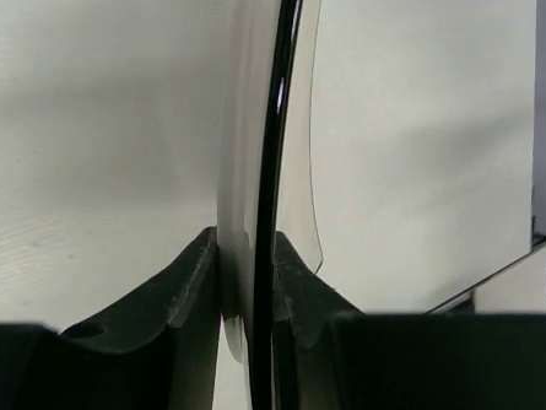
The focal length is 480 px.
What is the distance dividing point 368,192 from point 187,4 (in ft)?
0.809

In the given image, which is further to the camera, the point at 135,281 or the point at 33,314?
the point at 135,281

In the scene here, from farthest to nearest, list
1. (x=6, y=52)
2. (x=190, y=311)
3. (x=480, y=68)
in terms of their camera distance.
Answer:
(x=480, y=68) → (x=6, y=52) → (x=190, y=311)

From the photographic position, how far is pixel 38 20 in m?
0.289

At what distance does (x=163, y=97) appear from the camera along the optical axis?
0.343 m

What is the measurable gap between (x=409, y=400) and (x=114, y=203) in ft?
1.084

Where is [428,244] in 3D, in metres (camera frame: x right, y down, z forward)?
(0.175, 0.044, 0.546)

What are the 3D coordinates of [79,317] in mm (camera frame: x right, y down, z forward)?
(-137, 79, 340)

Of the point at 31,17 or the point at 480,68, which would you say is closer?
the point at 31,17

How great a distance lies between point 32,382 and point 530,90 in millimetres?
686

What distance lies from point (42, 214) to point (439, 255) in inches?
16.81

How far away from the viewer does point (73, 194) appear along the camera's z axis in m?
0.321

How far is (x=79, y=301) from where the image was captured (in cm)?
33.7

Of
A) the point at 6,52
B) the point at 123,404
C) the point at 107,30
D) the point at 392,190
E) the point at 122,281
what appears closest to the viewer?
the point at 123,404

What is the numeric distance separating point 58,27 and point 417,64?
342 mm

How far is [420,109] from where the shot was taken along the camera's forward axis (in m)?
0.498

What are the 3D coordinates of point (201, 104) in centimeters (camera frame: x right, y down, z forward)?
(-5.4, -7.6, 36.1)

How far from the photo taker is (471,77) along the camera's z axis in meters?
0.536

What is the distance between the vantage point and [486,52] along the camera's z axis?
54.3 centimetres

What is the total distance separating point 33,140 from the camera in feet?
0.988

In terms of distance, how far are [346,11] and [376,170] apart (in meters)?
0.153

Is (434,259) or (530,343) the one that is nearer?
(530,343)

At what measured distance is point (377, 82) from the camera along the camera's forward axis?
458mm
